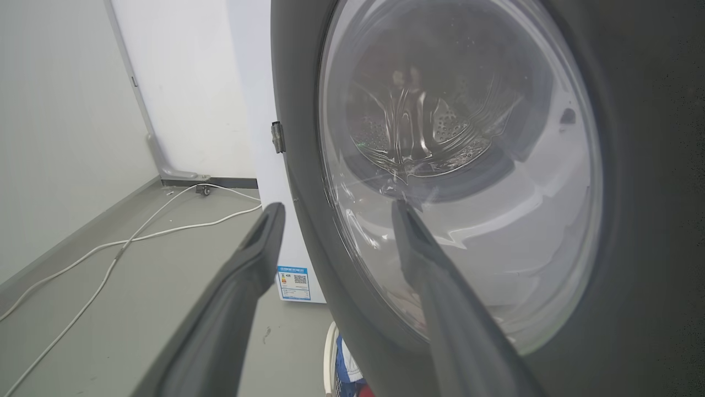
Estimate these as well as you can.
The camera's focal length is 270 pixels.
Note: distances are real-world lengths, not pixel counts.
* **the point at (176,205) to the point at (88,93) straight line:** 476mm
* **the point at (184,48) depth:** 937mm
* **depth reading for the point at (82,126):** 827mm
* **camera-to-point at (160,165) distance:** 1154mm
* **camera-to-point at (130,154) distance:** 1014mm
